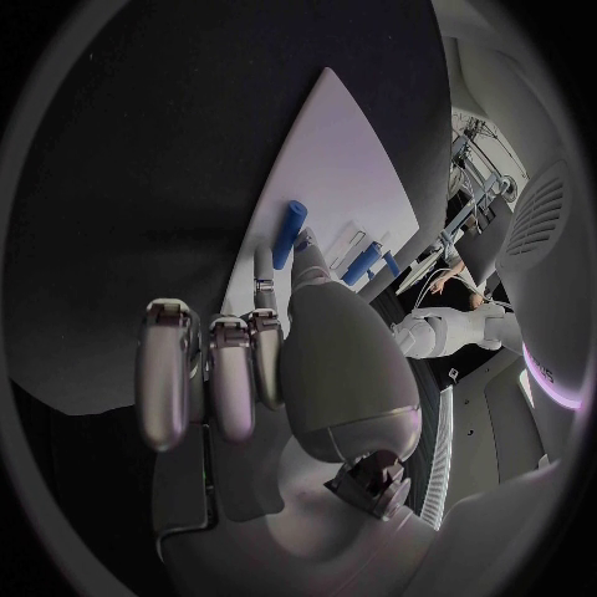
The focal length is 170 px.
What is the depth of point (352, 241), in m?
0.18
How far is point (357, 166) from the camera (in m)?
0.12
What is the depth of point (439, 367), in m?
2.09
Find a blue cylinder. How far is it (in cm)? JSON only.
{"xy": [295, 217], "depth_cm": 11.1}
